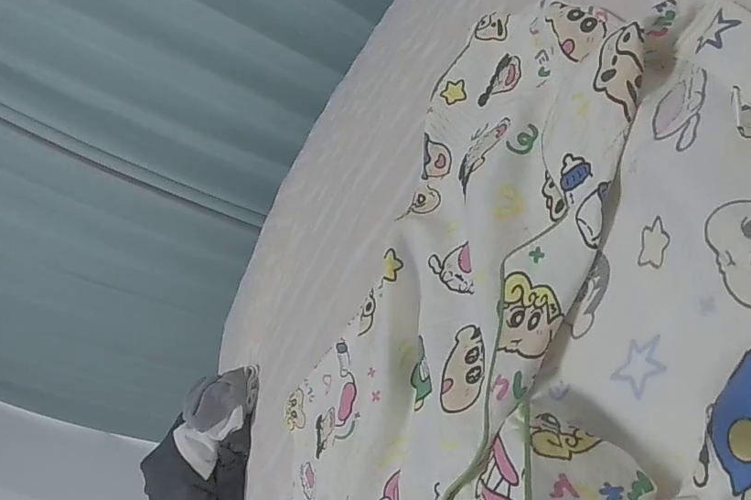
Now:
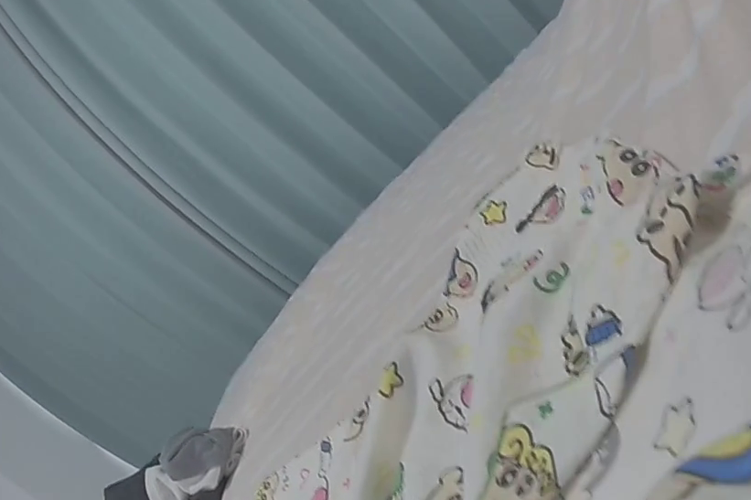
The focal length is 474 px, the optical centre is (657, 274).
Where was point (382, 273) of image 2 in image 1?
[353, 178]
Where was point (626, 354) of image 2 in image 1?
[600, 191]
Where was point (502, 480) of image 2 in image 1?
[513, 322]
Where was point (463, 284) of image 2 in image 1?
[439, 165]
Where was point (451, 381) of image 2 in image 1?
[447, 253]
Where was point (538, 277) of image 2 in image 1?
[510, 141]
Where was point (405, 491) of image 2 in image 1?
[428, 358]
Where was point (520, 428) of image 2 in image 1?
[519, 275]
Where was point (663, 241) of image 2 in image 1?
[617, 86]
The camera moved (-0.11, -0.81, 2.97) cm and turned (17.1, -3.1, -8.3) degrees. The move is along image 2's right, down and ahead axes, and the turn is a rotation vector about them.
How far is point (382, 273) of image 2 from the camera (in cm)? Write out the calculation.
Match in image 1: (353, 178)
Lens distortion: too large to triangulate
Estimated depth: about 59.3 cm
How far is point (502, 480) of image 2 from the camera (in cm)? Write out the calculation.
Match in image 1: (513, 322)
Lens distortion: too large to triangulate
Estimated depth: about 18.4 cm
